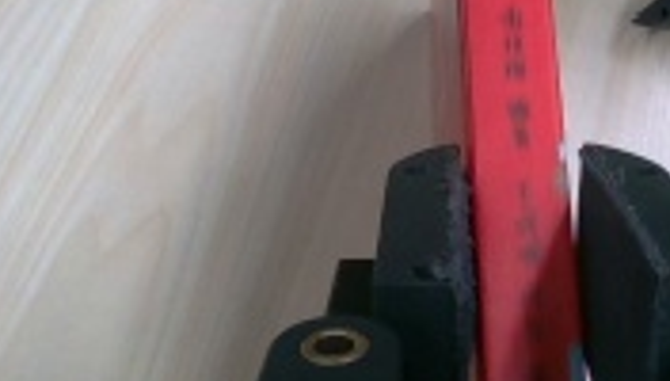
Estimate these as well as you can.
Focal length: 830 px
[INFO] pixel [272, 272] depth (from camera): 27.2 centimeters
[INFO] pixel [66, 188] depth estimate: 28.4 centimeters
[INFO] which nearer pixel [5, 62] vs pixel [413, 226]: pixel [413, 226]
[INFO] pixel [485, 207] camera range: 9.3 centimeters
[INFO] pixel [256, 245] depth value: 27.5 centimeters
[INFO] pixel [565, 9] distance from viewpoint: 29.6 centimeters
